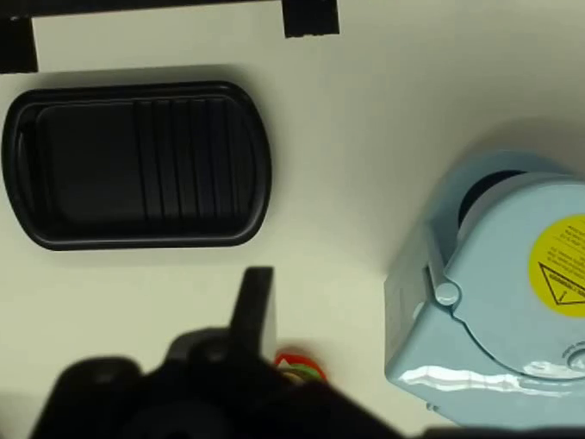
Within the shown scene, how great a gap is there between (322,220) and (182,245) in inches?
5.54

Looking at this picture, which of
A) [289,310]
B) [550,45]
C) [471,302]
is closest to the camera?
[471,302]

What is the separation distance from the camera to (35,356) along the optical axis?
0.70 meters

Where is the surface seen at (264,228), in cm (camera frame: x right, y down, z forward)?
(-2.7, 0.9, 62.8)

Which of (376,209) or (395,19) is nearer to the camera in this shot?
(395,19)

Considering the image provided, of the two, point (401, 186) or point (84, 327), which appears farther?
point (84, 327)

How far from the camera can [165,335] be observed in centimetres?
67.1

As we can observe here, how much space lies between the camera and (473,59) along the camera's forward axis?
1.841 feet

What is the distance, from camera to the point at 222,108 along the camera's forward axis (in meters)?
0.60

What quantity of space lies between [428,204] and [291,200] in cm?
13.2

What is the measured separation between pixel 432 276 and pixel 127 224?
1.110 feet

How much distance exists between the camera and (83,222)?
64.9cm

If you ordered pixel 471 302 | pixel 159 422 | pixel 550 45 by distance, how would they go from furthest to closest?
pixel 550 45
pixel 471 302
pixel 159 422

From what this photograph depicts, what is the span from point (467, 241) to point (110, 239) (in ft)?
1.24

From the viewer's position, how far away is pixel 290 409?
0.305 feet

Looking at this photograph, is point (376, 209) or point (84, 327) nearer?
point (376, 209)

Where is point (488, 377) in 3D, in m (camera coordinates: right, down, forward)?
(0.128, 0.103, 0.408)

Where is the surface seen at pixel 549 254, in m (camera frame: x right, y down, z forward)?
(0.159, 0.022, 0.385)

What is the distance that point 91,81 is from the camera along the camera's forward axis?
2.025 ft

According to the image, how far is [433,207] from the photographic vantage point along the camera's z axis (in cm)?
57.9

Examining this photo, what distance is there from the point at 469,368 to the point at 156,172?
0.36 meters

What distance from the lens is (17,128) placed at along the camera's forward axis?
2.029 ft

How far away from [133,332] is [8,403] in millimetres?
174
